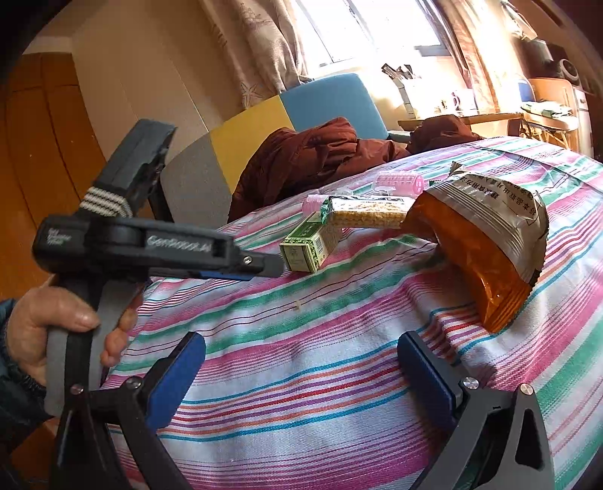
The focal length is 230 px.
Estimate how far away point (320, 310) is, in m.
0.165
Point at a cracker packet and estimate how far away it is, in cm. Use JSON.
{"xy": [346, 211], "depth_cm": 19.8}
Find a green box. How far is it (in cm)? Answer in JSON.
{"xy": [306, 247], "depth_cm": 19.5}
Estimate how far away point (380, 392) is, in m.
0.095
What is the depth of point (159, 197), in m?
1.103
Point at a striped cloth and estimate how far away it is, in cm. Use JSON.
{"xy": [300, 397], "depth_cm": 10.9}
